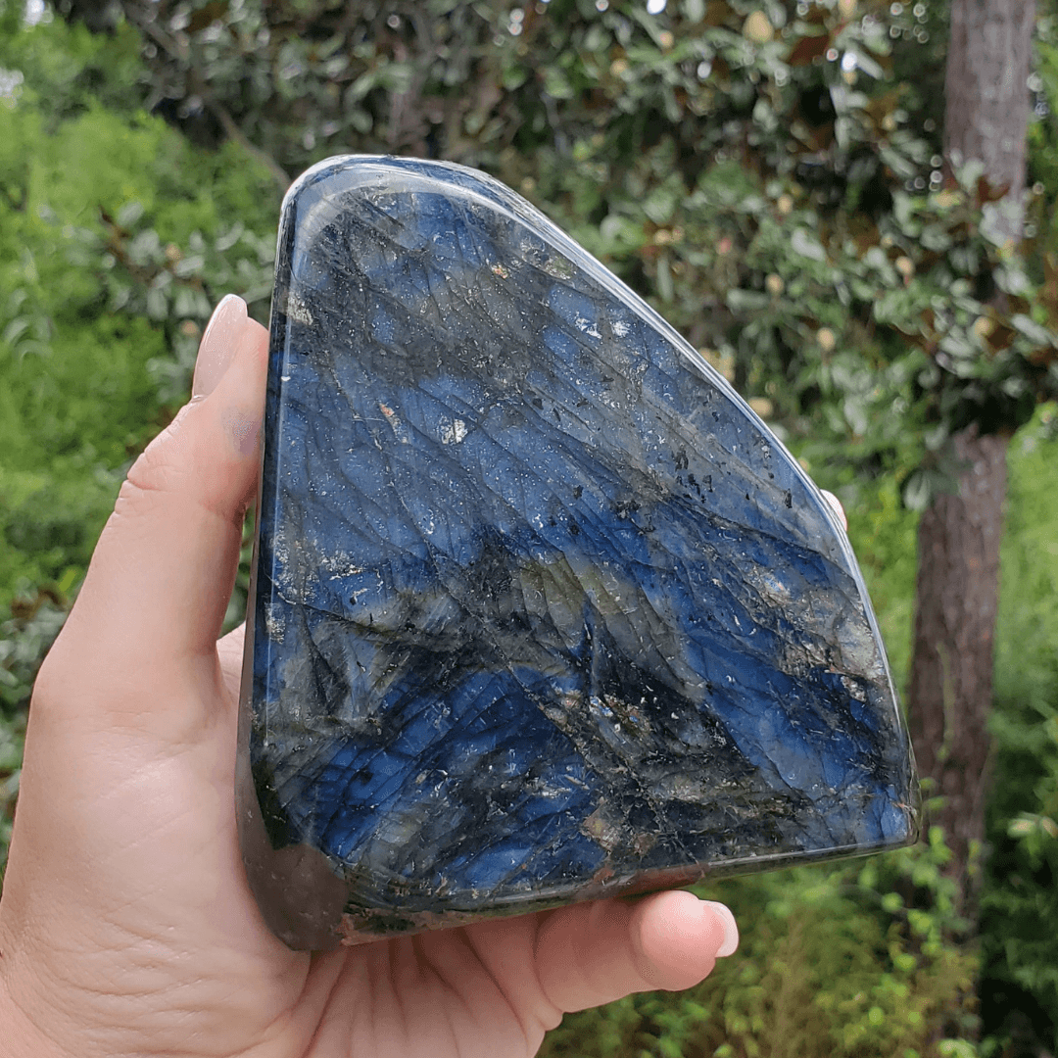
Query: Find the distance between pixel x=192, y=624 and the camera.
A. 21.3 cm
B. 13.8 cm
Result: A.
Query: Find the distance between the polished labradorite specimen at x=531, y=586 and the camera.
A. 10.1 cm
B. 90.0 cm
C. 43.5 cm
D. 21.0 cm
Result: D.
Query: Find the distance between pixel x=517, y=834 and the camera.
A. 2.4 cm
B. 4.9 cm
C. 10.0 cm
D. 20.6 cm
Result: D.
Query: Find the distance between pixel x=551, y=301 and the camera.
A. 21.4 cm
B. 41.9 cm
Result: A.
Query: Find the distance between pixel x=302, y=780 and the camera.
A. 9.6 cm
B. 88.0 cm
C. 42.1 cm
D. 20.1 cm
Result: D.
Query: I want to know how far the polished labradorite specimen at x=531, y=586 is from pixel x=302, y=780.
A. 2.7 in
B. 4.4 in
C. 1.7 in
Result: C.
